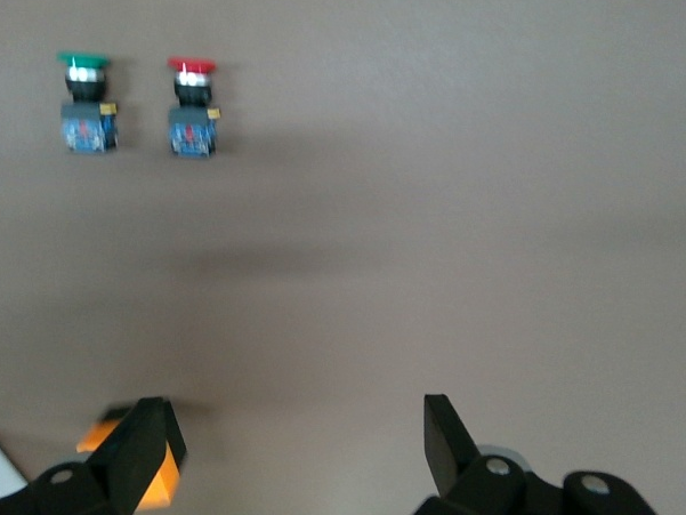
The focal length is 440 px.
Input: With the origin at the green-capped button near [88, 110] and x increasing to the left in the image, is the red button near [192, 110]'s x coordinate negative or positive?
A) positive
B) negative
Output: B
Input: If a gripper meant to grasp the leftmost of the red button near [192, 110] or the green-capped button near [88, 110] in the image slipped onto the other one, which did it end up grasping?
A) the green-capped button
B) the red button
Output: B
